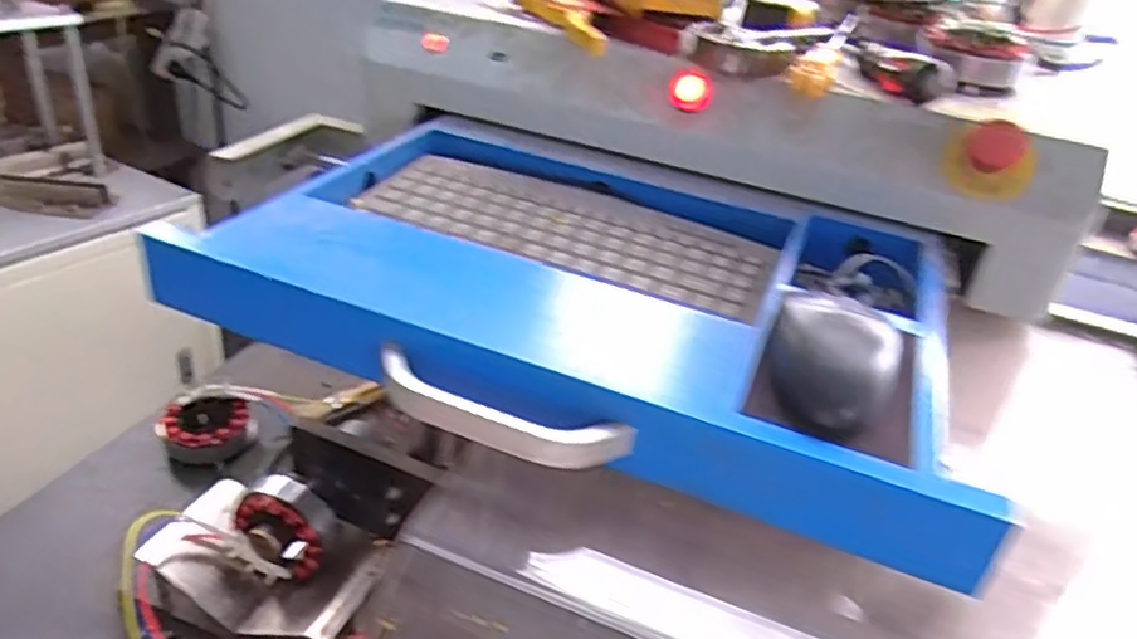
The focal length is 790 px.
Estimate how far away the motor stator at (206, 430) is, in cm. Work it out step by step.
Edges: (156, 430), (257, 430)
True size ≈ 10.6 cm
Size in pixels = 257 − 156 = 101 px
Depth = focal length × true size ÷ size in pixels = 790 × 10.6 ÷ 101 = 82.9 cm
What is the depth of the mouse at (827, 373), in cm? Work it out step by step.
Edges: (836, 294), (836, 437)
True size ≈ 7.2 cm
Size in pixels = 437 − 294 = 143 px
Depth = focal length × true size ÷ size in pixels = 790 × 7.2 ÷ 143 = 39.8 cm
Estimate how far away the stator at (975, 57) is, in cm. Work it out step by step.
Edges: (921, 47), (1030, 47)
True size ≈ 9.3 cm
Size in pixels = 1030 − 921 = 109 px
Depth = focal length × true size ÷ size in pixels = 790 × 9.3 ÷ 109 = 67.4 cm
